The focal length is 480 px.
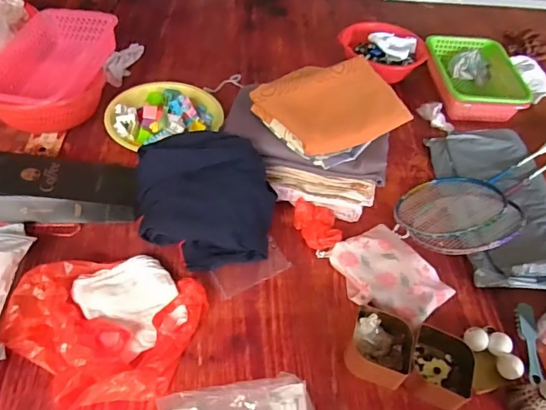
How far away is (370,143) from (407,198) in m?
0.176

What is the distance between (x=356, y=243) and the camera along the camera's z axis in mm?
907

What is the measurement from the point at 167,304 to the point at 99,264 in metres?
0.140

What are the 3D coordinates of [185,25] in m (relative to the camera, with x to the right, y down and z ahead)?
(-0.264, -0.540, 1.432)

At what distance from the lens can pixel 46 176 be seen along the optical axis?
0.889m

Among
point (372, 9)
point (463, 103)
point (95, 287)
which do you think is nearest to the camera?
point (95, 287)

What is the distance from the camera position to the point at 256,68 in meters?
1.318

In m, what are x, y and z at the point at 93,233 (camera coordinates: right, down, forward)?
(-0.342, 0.054, 0.906)

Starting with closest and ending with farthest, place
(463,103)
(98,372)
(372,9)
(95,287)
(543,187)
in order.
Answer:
(98,372), (95,287), (543,187), (463,103), (372,9)

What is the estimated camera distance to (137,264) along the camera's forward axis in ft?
2.768

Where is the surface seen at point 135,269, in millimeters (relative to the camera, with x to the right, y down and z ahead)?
(-242, 113, 839)

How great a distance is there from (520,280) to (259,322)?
49.7 centimetres

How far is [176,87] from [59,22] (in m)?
0.334

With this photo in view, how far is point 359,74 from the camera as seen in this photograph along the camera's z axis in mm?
966

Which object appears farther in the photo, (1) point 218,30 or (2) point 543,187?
(1) point 218,30

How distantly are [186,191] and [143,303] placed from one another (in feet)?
0.655

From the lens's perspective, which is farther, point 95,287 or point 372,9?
point 372,9

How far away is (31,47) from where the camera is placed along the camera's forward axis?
3.760 feet

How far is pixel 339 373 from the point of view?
0.763 metres

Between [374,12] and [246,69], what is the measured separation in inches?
24.13

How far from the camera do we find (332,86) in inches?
37.48

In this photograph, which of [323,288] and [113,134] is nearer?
[323,288]

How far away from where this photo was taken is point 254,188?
2.686 ft
